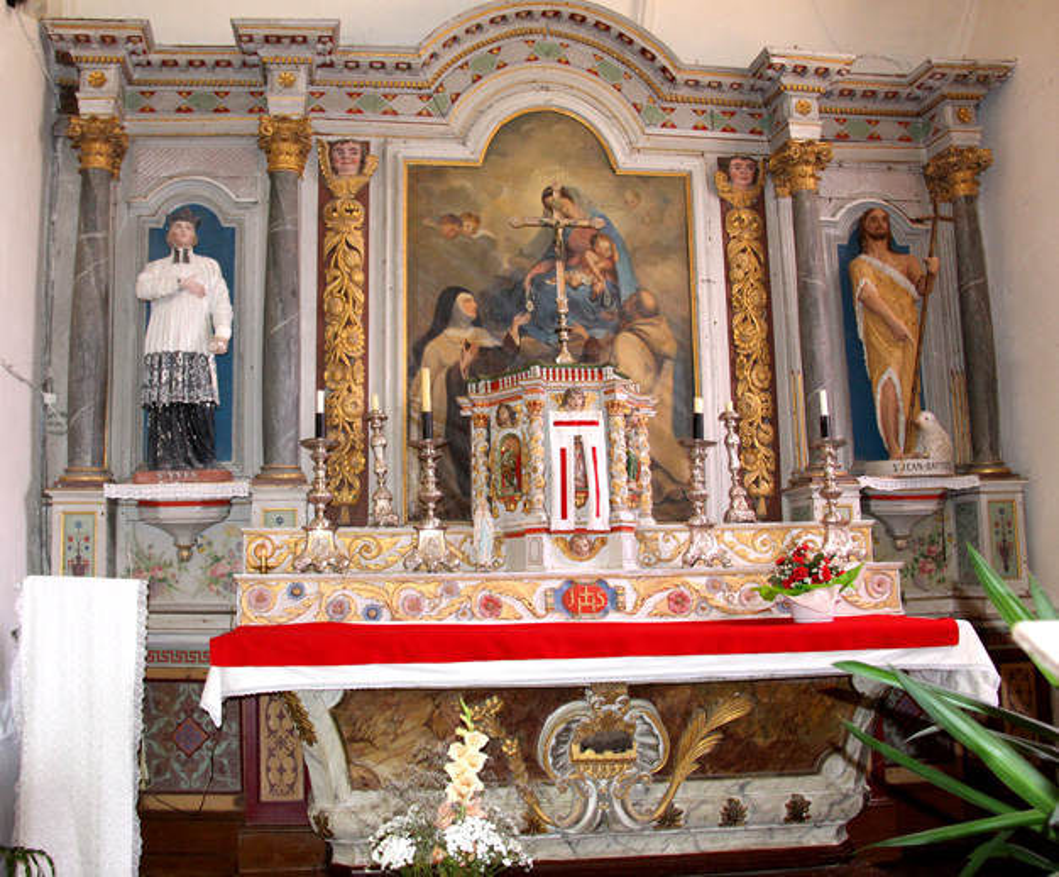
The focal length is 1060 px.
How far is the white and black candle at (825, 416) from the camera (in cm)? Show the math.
Edge pixels: (823, 388), (825, 438)
Real span ≈ 30.5 cm
Span in pixels = √((825 - 823)² + (438 - 388)²) = 50 px
Distance from the camera = focal length × real span / span in pixels = 1060 × 30.5 / 50 = 646.6 cm
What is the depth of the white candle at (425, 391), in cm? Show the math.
Edge pixels: (425, 367), (426, 415)
Real span ≈ 27.2 cm
Span in pixels = √((426 - 425)² + (415 - 367)²) = 48 px
Distance from the camera = focal length × real span / span in pixels = 1060 × 27.2 / 48 = 600.7 cm
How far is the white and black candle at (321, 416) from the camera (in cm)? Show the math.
Edge pixels: (320, 388), (320, 438)
Real span ≈ 29.0 cm
Span in pixels = 438 - 388 = 50 px
Distance from the camera = focal length × real span / span in pixels = 1060 × 29.0 / 50 = 614.8 cm
